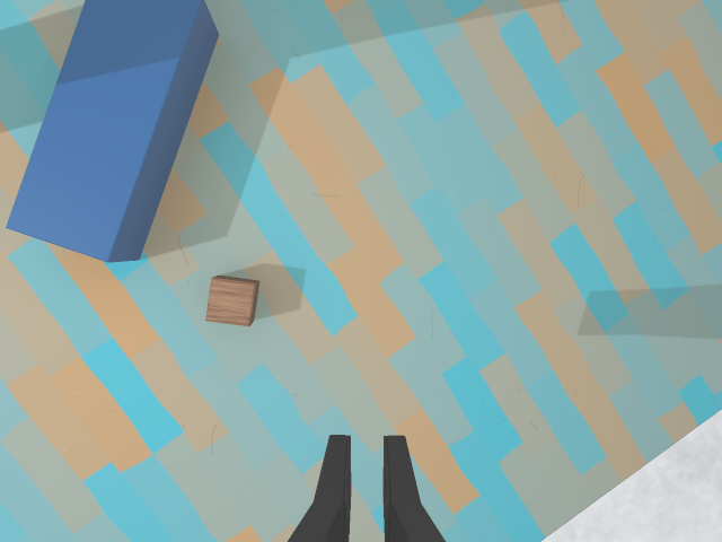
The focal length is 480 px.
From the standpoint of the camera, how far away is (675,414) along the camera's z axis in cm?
28.4

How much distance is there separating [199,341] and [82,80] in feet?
0.430

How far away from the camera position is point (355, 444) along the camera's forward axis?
0.867ft

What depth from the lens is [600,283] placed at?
0.275m

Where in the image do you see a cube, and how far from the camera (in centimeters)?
(232, 300), 23.2 centimeters

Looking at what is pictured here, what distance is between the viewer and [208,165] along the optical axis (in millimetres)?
248

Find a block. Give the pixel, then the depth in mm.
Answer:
(115, 125), 205 mm

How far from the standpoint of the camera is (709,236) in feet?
0.920

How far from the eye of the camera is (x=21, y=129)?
0.238m

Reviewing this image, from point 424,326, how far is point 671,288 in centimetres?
14.8

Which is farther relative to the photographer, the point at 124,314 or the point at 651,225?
the point at 651,225

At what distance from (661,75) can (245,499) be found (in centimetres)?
33.0

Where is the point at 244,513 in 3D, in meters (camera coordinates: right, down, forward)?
(-0.063, 0.131, 0.259)

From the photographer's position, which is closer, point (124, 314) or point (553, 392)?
point (124, 314)

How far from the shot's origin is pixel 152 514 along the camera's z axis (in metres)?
0.254

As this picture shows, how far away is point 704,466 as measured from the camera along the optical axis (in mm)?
970

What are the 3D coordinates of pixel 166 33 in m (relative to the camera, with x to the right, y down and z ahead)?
(-0.083, -0.101, 0.206)

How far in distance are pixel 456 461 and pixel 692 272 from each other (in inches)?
6.90
